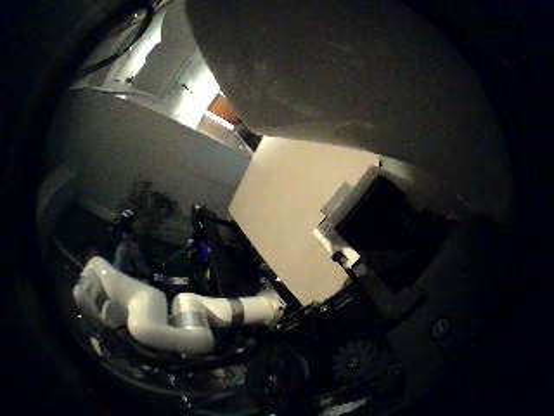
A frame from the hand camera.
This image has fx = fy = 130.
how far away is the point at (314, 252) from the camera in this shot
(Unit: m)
0.324m
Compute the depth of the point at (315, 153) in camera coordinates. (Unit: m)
0.448m
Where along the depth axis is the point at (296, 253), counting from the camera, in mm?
361mm
